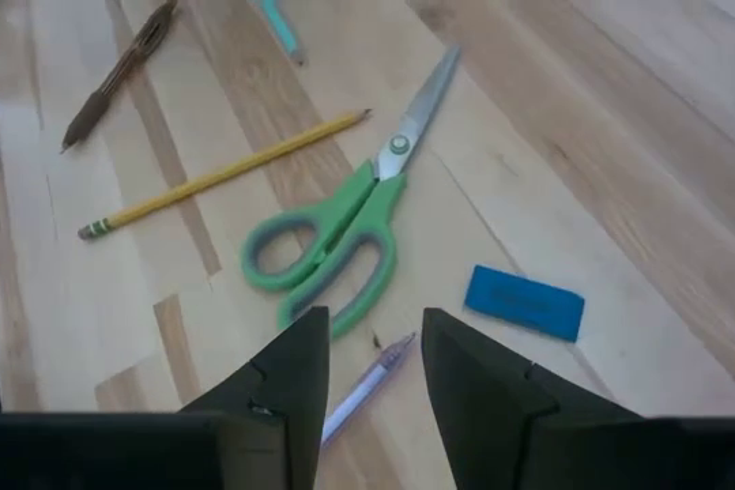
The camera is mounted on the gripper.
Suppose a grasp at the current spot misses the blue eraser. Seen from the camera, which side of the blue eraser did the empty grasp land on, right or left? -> Left
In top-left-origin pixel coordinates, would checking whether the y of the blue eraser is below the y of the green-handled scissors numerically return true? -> No
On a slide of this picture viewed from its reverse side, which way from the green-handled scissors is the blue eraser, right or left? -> Left
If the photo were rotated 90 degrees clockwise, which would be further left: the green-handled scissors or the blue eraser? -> The blue eraser
